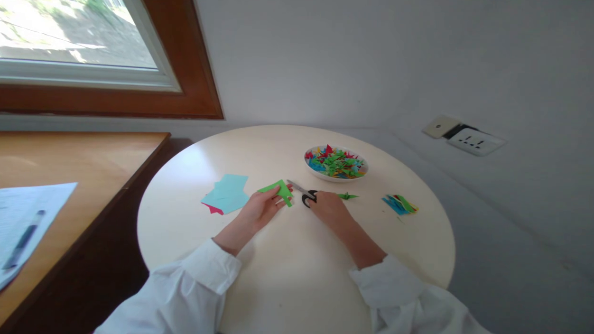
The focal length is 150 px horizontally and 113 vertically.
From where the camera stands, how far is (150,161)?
1.521 ft

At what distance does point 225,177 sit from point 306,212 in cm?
25.1

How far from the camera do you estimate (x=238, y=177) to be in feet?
1.37

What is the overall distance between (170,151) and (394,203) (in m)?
0.88

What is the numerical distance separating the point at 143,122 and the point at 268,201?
0.78 m

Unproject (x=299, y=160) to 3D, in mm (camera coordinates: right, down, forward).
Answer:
(8, -30, 505)

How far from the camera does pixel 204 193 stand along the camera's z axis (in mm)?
355

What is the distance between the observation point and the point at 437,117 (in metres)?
0.68

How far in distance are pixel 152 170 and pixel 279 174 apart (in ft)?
1.52

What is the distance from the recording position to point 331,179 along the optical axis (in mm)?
446

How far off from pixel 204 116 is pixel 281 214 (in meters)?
0.63

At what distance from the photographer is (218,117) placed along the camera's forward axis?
63.1 centimetres

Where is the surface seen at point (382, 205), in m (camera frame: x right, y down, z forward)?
(0.219, 0.134, 0.418)

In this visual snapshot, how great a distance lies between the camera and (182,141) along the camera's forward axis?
668 millimetres

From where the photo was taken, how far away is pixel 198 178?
38.9 centimetres

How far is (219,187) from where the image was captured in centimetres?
37.7

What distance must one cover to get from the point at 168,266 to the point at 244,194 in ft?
0.69

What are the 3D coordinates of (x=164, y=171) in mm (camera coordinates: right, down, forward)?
(-374, 16, 388)

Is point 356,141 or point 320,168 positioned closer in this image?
point 320,168
